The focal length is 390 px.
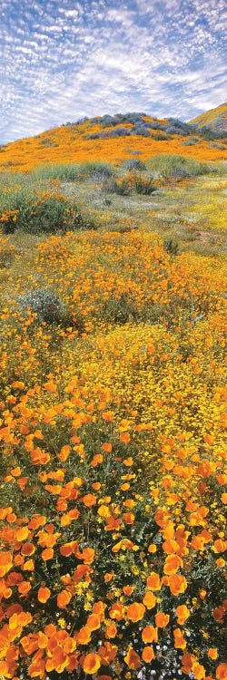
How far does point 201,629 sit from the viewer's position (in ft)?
7.18

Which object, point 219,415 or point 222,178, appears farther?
point 222,178

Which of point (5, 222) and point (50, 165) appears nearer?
point (5, 222)

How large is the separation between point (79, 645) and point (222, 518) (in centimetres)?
121

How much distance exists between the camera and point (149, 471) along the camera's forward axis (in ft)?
11.4

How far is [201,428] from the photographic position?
162 inches

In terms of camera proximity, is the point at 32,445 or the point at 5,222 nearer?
the point at 32,445

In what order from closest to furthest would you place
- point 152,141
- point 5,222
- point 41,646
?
point 41,646, point 5,222, point 152,141

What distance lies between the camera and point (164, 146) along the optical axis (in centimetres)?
3450

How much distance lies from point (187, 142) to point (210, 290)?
119 feet

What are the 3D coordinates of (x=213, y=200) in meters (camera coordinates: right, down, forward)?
(4.72, -6.55, 18.25)

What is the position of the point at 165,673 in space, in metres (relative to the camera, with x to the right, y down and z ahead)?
(0.28, 1.81, 2.10)

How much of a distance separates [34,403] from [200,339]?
2.79 metres

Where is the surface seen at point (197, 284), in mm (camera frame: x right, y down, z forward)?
(1731, -1151, 8000)

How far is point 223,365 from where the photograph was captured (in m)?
5.21

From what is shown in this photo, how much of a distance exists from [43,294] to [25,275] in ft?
5.72

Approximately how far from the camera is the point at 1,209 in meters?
12.0

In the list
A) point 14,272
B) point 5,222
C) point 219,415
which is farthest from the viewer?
point 5,222

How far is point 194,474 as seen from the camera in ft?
10.3

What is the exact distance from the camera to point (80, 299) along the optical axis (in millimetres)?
7355

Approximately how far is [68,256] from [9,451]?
6851mm

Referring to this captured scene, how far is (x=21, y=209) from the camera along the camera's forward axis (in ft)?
39.7

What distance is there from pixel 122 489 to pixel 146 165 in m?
27.4
